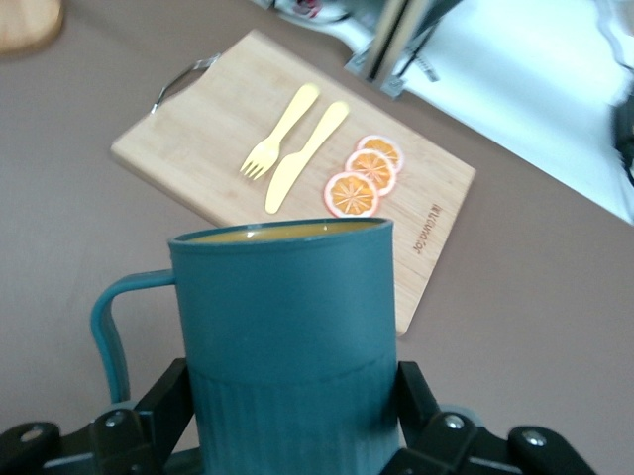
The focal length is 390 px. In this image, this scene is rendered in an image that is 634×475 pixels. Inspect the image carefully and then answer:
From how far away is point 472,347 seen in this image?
1.247ft

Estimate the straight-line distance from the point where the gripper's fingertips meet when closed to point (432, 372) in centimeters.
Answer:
23.4

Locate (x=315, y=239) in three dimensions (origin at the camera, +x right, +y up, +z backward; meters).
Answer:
(-0.001, 0.001, -0.106)

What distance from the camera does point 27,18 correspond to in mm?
410

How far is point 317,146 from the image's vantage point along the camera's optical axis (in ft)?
1.365

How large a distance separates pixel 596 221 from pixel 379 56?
0.360 meters

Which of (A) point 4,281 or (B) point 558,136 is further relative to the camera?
(B) point 558,136

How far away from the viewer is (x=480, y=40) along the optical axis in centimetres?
64.8

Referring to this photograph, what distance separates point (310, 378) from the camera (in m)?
0.113

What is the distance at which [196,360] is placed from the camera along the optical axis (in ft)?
0.404

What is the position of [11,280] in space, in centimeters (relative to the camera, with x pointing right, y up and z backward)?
(-24.6, -3.1, -30.4)

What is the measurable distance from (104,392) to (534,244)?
1.540 feet

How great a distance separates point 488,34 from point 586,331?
20.51 inches

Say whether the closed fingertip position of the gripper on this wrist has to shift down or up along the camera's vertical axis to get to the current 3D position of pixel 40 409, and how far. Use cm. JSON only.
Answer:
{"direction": "down", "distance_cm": 5.7}

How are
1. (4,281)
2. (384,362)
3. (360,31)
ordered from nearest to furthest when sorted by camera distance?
(384,362), (4,281), (360,31)

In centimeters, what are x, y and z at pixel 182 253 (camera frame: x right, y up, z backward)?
(-4.1, -0.4, -11.5)

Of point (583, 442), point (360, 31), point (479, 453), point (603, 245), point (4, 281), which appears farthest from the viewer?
point (360, 31)

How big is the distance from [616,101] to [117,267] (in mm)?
821

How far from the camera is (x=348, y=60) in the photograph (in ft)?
1.691

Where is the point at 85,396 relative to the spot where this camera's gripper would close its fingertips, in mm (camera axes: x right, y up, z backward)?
(-164, -52, -118)

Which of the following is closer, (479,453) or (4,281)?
(479,453)

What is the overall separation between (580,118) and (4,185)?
772mm

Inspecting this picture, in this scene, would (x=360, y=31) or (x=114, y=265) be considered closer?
(x=114, y=265)

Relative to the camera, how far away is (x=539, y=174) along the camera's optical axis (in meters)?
0.521

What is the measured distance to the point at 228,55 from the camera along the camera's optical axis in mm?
449

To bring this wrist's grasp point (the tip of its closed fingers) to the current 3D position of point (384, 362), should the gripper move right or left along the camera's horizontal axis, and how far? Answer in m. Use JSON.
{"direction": "right", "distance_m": 0.032}

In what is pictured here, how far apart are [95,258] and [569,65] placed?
2.638 ft
